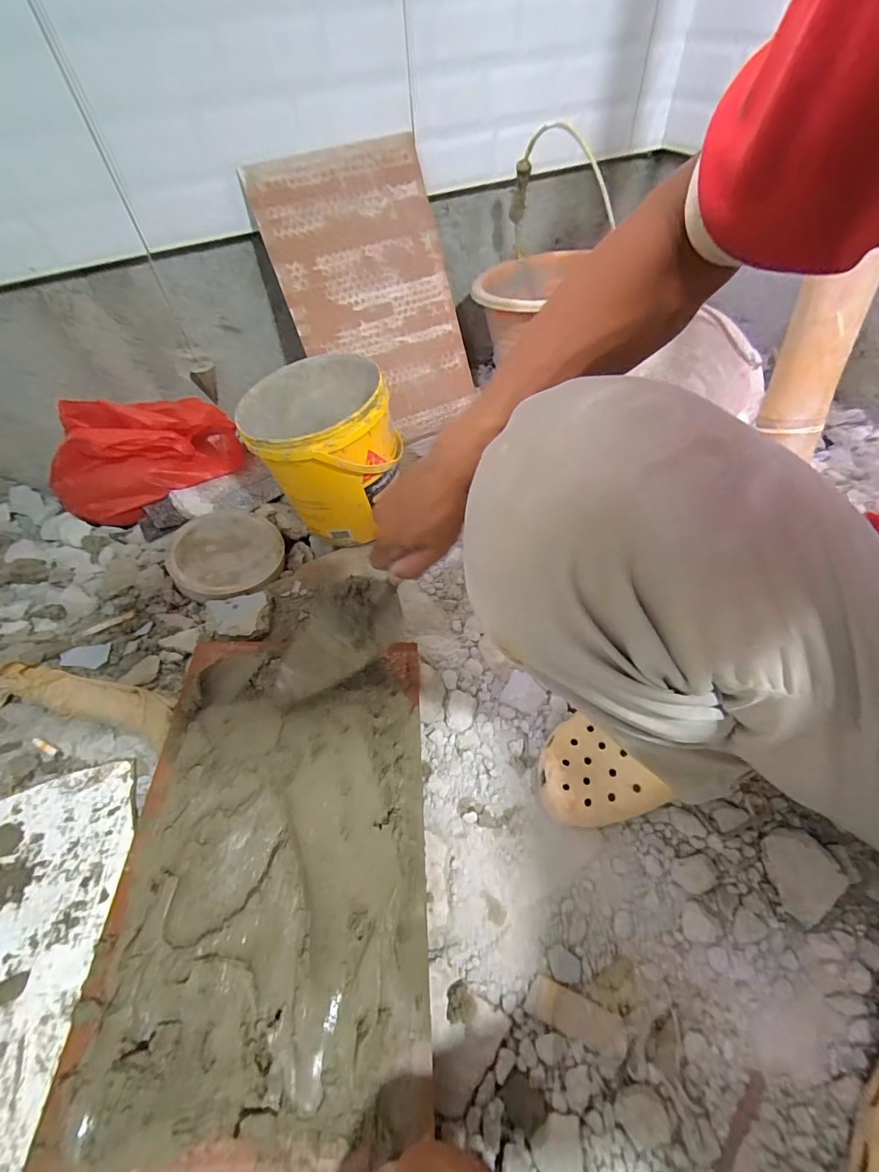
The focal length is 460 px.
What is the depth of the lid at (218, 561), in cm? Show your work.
Edges: (165, 555), (285, 555)
Real span ≈ 16.8 cm
Span in the image = 285 - 165 = 120 px
Depth = focal length * real span / span in the image = 460 * 16.8 / 120 = 64.4 cm
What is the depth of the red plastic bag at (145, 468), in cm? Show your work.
Edges: (50, 464), (247, 460)
Real span ≈ 29.7 cm
Span in the image = sqrt((247 - 50)^2 + (464 - 460)^2) = 197 px
Depth = focal length * real span / span in the image = 460 * 29.7 / 197 = 69.4 cm
